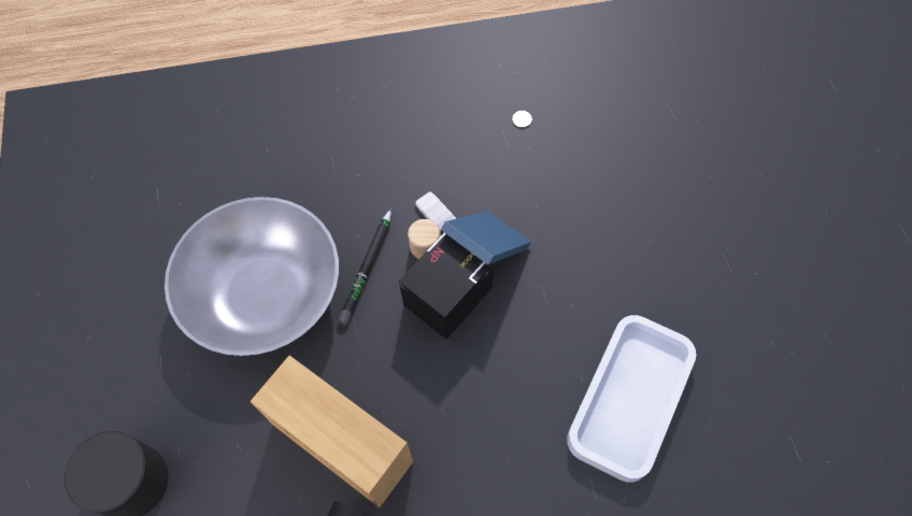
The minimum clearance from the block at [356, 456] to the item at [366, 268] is 58 mm.
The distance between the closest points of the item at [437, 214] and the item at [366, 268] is 23 mm.
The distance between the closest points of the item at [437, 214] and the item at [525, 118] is 114 mm.
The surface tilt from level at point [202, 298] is 42 deg.
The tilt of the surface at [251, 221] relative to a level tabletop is 53 deg.
